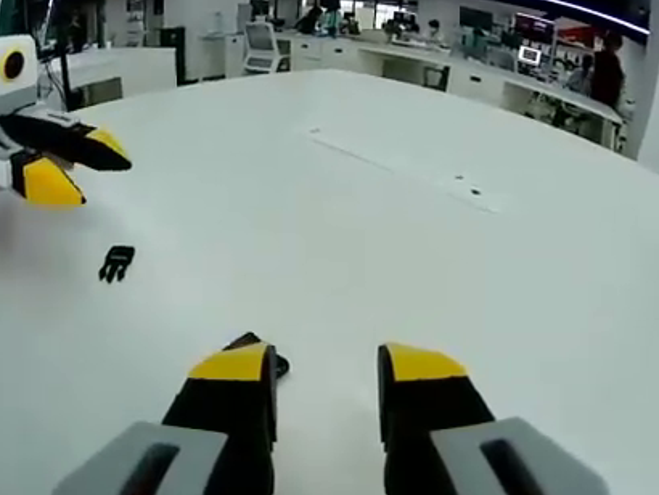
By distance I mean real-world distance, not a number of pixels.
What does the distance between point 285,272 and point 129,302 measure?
0.329ft

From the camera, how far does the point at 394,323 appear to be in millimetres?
186

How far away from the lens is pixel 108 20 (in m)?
3.772

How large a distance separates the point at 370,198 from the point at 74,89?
2059mm

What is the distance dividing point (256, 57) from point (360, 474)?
3.460 m

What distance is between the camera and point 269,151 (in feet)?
1.212

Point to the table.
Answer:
(84, 169)

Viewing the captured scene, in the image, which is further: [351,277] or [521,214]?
[521,214]

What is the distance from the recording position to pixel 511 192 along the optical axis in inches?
13.11

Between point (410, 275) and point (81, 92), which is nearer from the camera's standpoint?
point (410, 275)

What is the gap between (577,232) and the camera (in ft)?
0.905

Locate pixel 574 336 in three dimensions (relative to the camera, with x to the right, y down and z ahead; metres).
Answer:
(0.160, 0.065, 0.176)

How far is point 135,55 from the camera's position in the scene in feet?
5.177

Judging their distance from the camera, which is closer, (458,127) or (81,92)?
(458,127)

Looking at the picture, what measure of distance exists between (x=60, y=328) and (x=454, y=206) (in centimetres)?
32.2

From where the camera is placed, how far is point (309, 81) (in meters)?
0.786

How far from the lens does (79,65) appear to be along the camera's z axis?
142.1 cm

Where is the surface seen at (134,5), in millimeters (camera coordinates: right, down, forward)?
(-3319, -3903, 3878)
